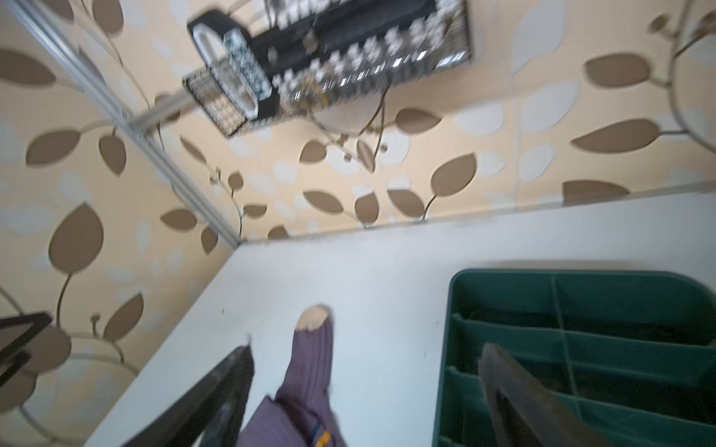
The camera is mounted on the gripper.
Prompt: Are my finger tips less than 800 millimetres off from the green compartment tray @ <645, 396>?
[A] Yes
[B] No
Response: A

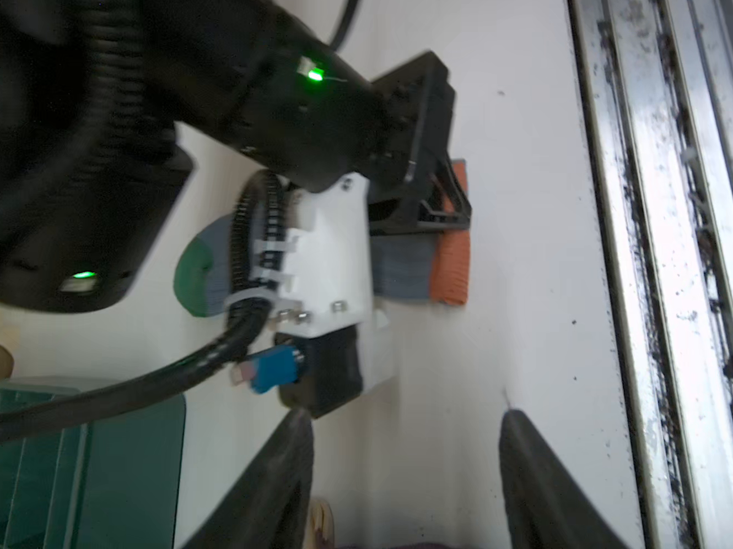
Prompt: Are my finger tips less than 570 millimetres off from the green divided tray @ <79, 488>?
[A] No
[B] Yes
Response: B

